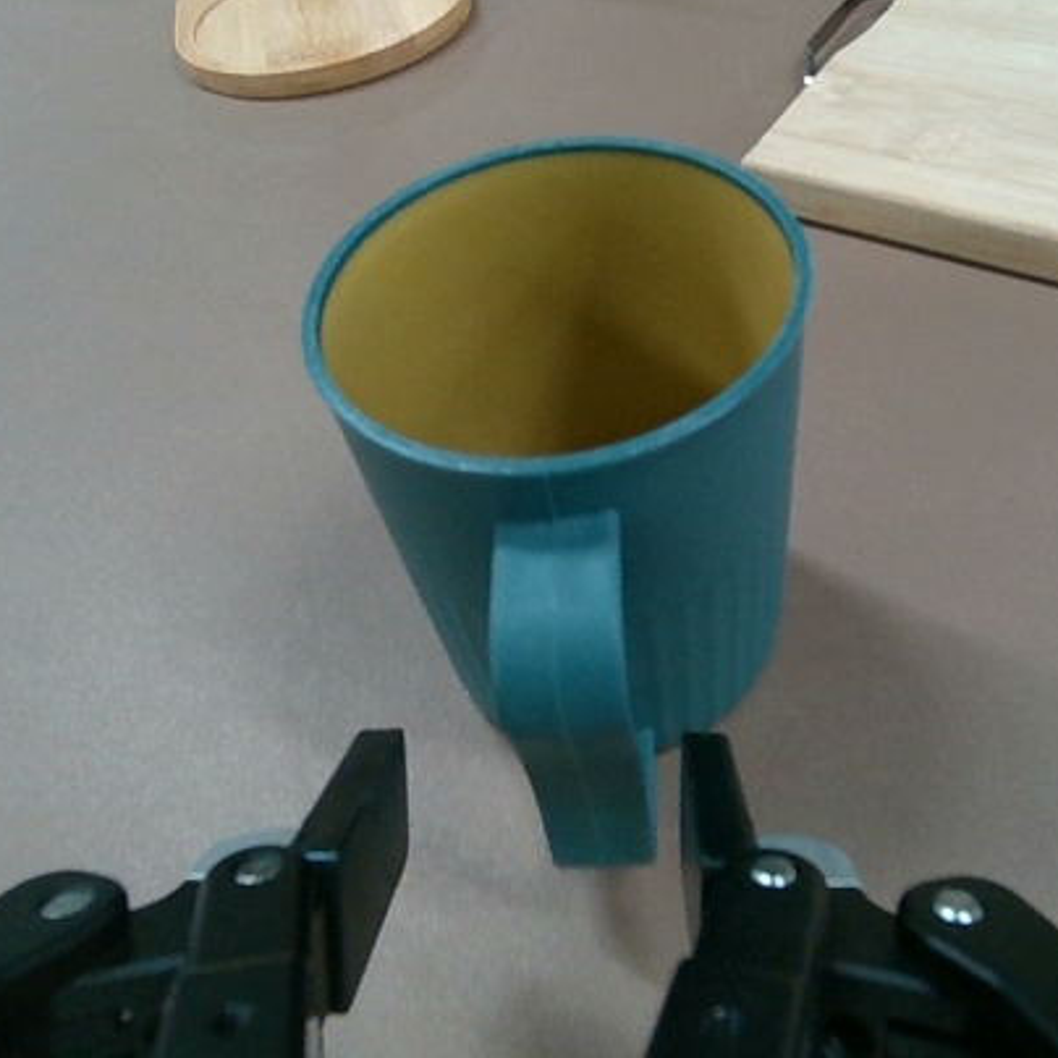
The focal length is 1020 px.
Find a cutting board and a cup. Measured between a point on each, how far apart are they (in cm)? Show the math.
Cutting board: pixel (988, 129), depth ≈ 32.3 cm
Cup: pixel (556, 336), depth ≈ 22.2 cm
Gap in the image plane ≈ 15.4 cm
Depth gap = 32.3 - 22.2 = 10.1 cm
Total distance = √(gap in the image plane² + depth gap²) = √(15.4² + 10.1²) = 18.4 cm
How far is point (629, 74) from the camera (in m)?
0.41
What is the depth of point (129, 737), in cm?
22.5
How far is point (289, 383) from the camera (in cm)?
30.2
